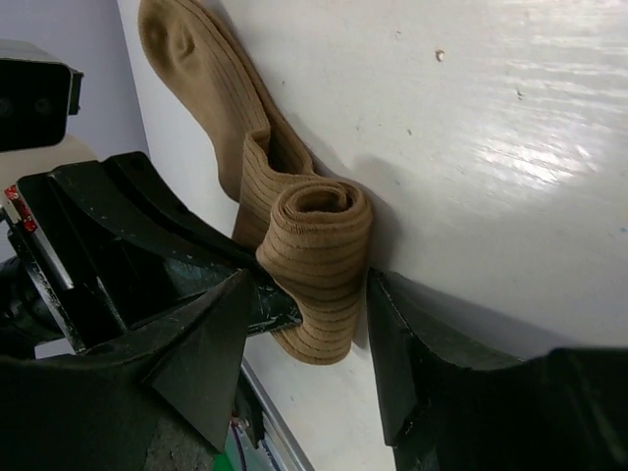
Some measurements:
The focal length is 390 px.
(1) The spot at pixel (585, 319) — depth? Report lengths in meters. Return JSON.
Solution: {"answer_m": 0.085}
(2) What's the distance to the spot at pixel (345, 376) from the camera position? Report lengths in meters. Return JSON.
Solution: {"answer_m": 0.195}
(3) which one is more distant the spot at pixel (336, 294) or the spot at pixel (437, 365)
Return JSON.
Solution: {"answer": "spot at pixel (336, 294)"}
